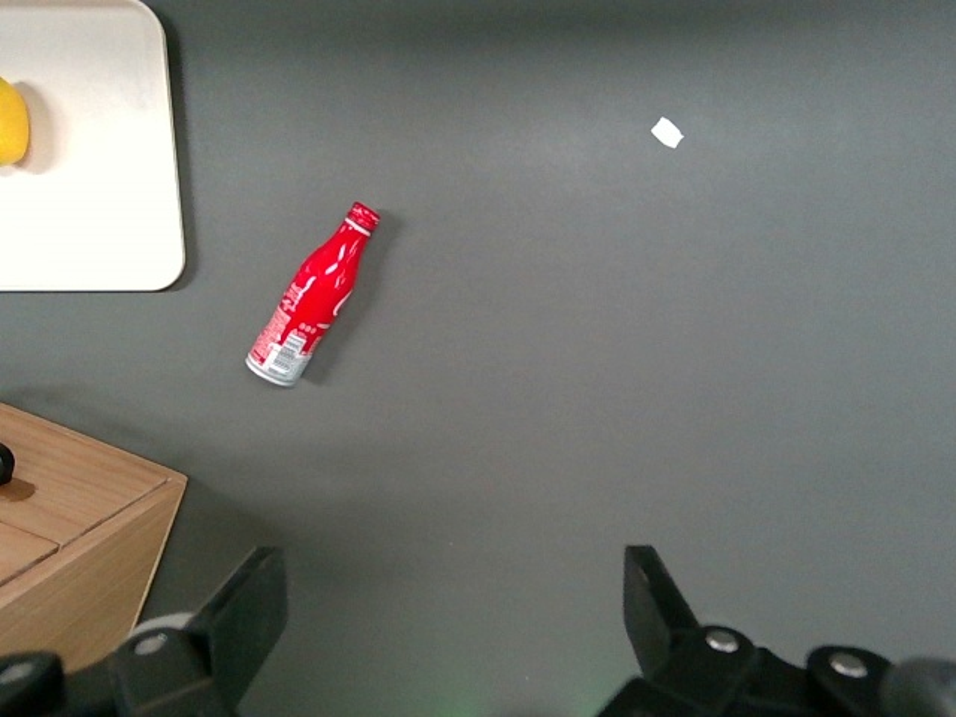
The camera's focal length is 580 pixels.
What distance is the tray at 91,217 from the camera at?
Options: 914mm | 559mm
559mm
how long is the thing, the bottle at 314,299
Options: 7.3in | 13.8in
7.3in
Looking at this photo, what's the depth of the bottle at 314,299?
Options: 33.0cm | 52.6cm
52.6cm
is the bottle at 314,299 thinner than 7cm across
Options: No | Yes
Yes
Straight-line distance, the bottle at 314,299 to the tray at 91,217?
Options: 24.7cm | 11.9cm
24.7cm
